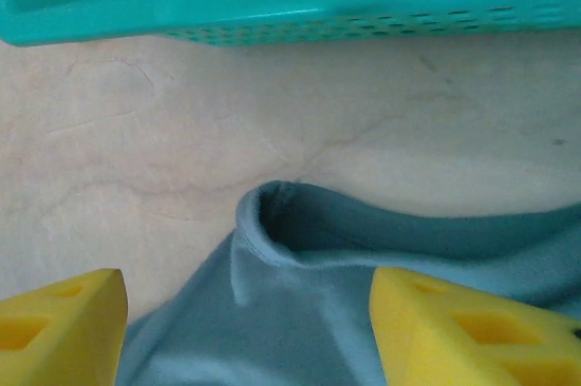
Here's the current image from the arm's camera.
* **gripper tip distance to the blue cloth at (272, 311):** 10.4 cm
